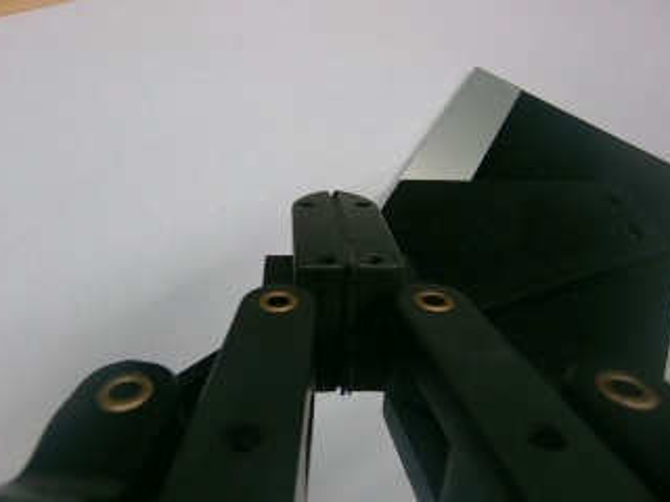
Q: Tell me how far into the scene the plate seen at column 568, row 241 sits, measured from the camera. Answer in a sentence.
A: The plate seen at column 568, row 241 is at a depth of 20.5 centimetres.
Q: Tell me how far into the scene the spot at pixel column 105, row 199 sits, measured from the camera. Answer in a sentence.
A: The spot at pixel column 105, row 199 is at a depth of 18.2 centimetres.
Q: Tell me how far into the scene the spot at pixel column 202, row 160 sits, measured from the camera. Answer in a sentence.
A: The spot at pixel column 202, row 160 is at a depth of 20.3 centimetres.
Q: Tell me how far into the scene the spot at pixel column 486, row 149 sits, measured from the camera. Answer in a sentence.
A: The spot at pixel column 486, row 149 is at a depth of 24.3 centimetres.
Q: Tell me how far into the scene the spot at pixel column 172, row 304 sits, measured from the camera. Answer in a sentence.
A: The spot at pixel column 172, row 304 is at a depth of 16.5 centimetres.
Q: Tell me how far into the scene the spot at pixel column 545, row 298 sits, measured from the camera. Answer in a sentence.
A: The spot at pixel column 545, row 298 is at a depth of 19.3 centimetres.
